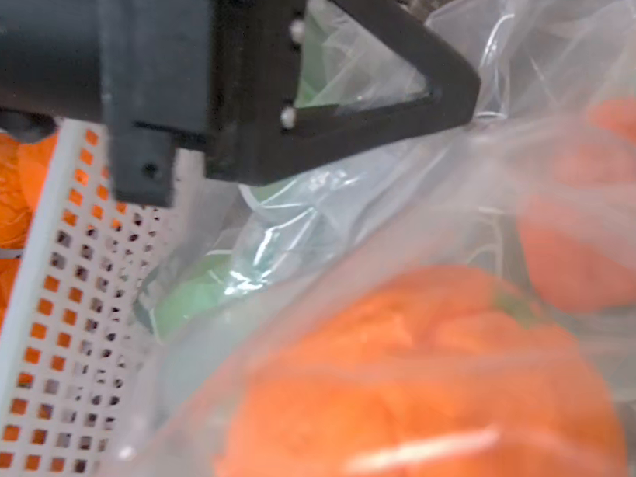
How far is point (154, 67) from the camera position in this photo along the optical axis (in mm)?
125

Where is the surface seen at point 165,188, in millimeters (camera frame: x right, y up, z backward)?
(-34, 10, -134)

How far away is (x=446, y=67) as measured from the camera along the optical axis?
0.171 metres

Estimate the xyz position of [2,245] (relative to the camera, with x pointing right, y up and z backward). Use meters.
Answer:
(-0.210, -0.009, -0.416)

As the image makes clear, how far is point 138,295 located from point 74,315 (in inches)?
1.83

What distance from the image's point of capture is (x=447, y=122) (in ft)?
0.584

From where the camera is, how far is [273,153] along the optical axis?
6.34 inches

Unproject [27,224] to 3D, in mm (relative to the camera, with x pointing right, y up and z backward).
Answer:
(-190, 4, -408)

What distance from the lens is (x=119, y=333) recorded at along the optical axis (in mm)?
299

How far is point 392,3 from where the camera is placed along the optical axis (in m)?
0.159

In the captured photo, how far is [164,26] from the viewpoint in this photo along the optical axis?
4.84 inches

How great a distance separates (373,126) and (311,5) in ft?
0.118

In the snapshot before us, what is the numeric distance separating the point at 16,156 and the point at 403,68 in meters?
0.310

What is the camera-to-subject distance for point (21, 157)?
37.4cm

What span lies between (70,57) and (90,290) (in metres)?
0.160

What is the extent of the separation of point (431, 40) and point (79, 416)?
229 mm

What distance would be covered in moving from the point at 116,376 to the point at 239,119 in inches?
7.63

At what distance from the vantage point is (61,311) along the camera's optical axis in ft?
0.866
